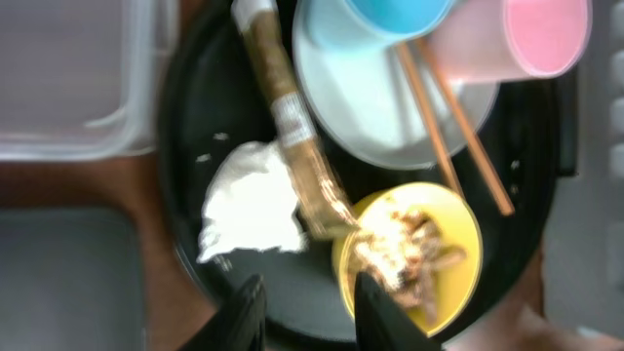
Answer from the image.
What movement along the gripper's own three axes takes its tips to the light blue cup seen at x=352, y=24?

Right: 0.023 m / up: 0.071 m / forward: 0.129 m.

If the gripper moves 0.2 m in the direction it points, is it still short of the shallow black tray seen at x=213, y=102, or not? (yes/no)

No.

In the approach direction, what's the distance between the fingertips and the white napkin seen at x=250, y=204?

About 0.110 m.

